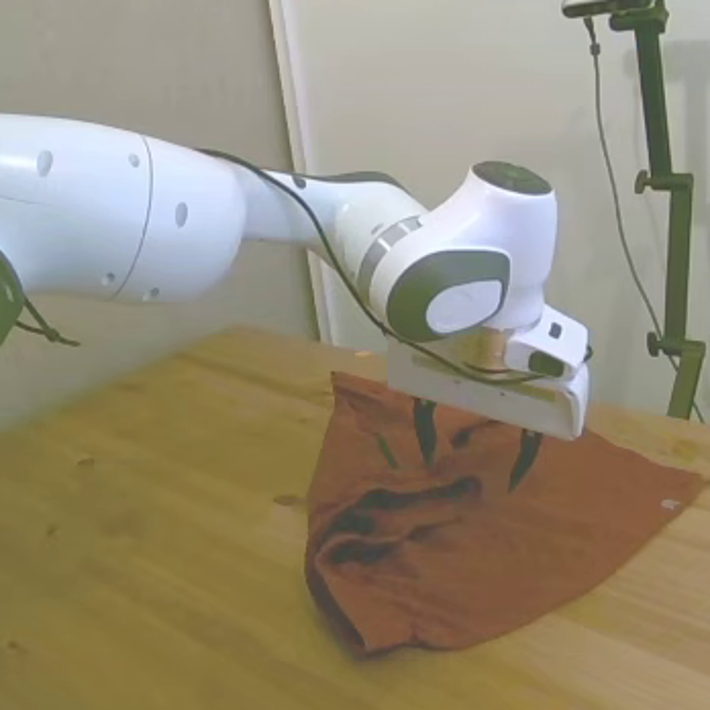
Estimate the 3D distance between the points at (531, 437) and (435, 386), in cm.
10.3
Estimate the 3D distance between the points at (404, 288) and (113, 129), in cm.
24.5
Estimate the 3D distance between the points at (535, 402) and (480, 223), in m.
0.207
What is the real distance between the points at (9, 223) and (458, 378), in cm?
45.8
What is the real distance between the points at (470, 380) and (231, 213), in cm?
34.5
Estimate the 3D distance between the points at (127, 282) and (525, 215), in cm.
31.8
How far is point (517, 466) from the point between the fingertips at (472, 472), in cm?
6.0
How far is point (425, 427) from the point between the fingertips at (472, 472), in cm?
7.3
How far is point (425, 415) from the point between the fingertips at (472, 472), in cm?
8.6
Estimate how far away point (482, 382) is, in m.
0.759
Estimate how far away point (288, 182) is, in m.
0.660
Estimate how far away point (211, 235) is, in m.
0.500
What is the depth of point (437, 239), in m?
0.628
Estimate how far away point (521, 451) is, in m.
0.787
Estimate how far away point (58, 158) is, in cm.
45.4
